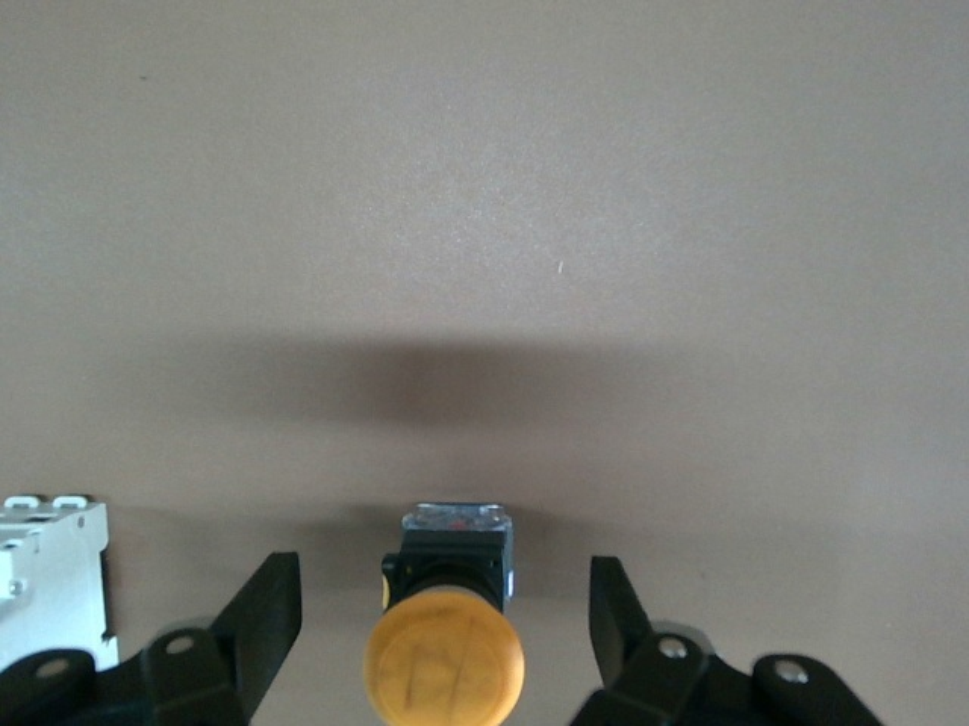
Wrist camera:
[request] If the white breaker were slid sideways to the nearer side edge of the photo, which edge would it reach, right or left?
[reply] left
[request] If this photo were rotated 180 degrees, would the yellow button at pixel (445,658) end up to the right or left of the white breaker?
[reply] left
